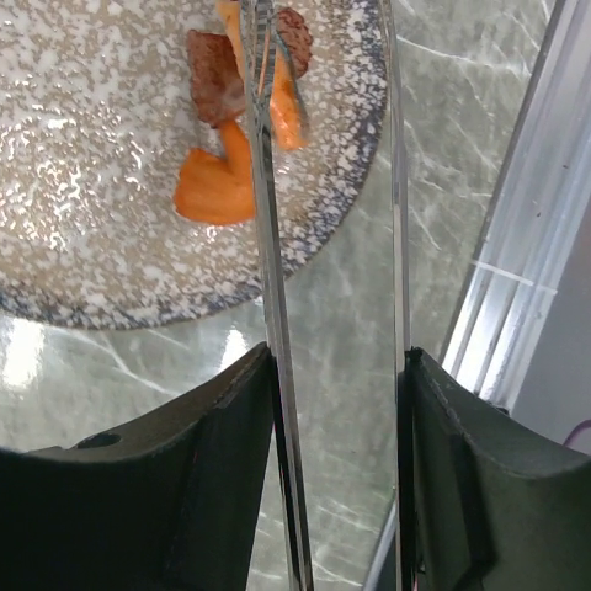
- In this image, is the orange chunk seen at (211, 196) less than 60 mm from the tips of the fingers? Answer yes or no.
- no
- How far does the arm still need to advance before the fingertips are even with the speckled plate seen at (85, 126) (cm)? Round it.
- 14 cm
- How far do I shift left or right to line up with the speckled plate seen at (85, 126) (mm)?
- left: 134 mm
